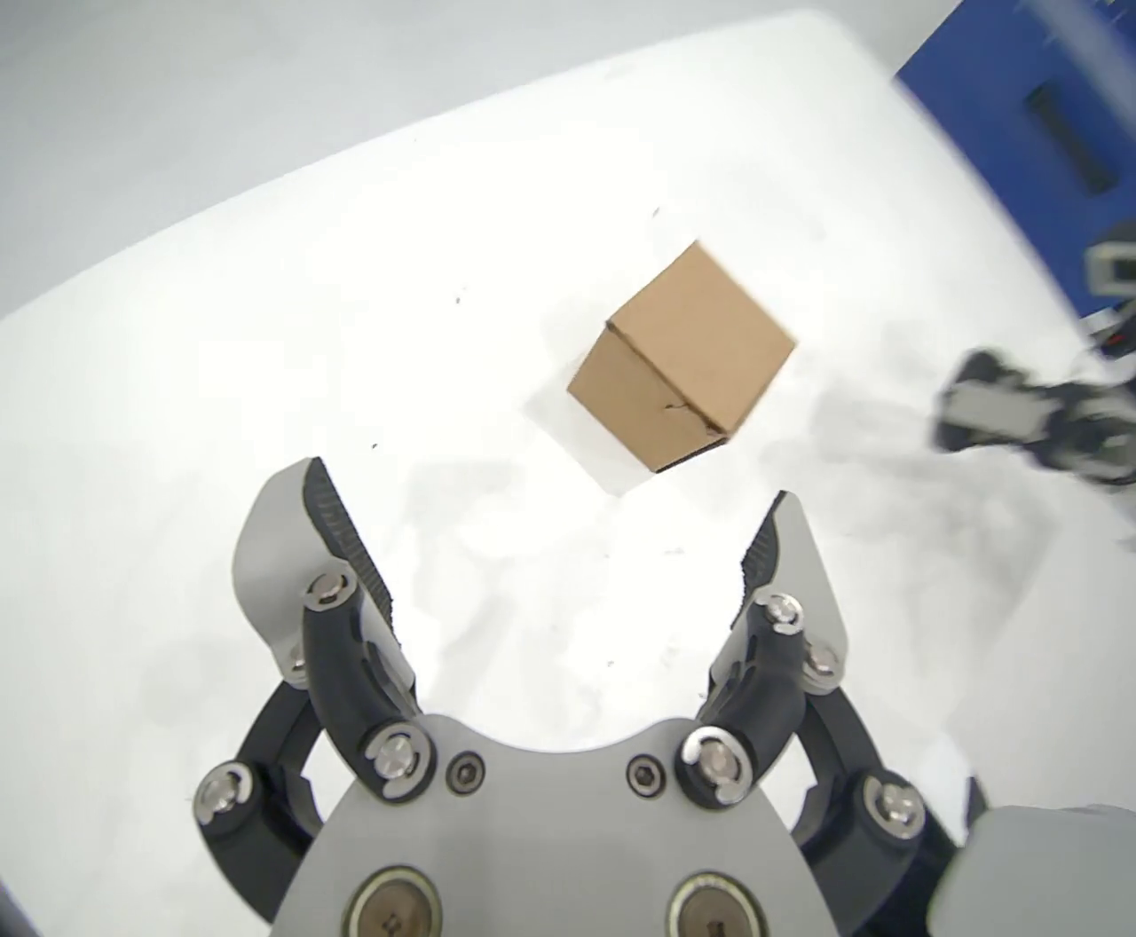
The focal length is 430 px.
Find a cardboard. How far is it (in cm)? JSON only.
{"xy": [680, 366], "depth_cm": 21.2}
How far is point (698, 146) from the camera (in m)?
0.357
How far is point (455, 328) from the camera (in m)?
0.276
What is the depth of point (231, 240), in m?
0.254
